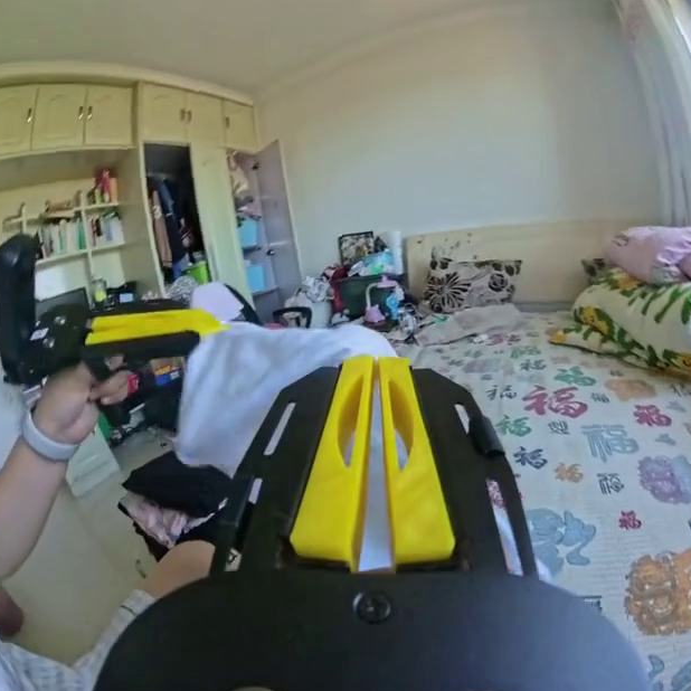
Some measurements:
### How far does the camera sit from pixel (304, 140) in feet?
8.1 ft

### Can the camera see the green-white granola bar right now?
no

### Can you tell me whether pixel (318, 280) or pixel (494, 235) is closer to the camera?
pixel (494, 235)

### Determine whether the bed located at (613, 481) is positioned farther from the camera than pixel (441, 161).
no

